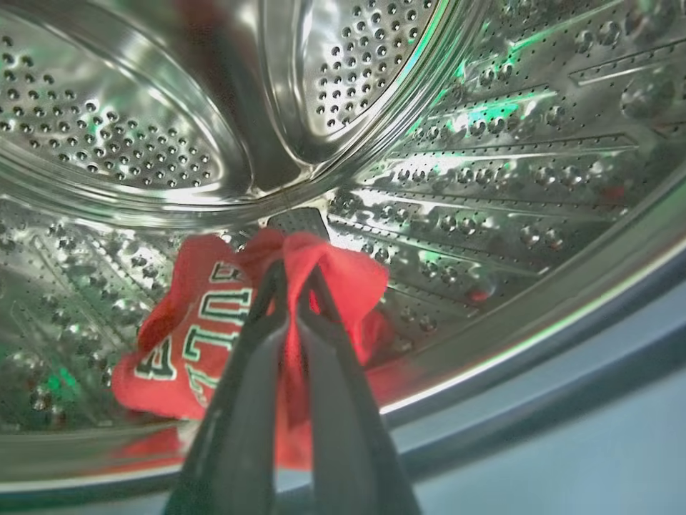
From the viewpoint of this photo, the point at x=608, y=297 is sixteen centimetres away.
The point at x=485, y=329 has a depth from the camera of twenty centimetres.
From the lens, the point at x=672, y=265 is about fifteen centimetres away.
The point at x=2, y=436 is at a depth of thirteen centimetres.
In camera coordinates, the point at x=631, y=310 has a depth of sixteen centimetres.
The vector from the point at x=485, y=329 to the point at x=631, y=310 has a length of six centimetres.
Straight-line distance, the point at x=608, y=297 to the point at x=532, y=472: eight centimetres.
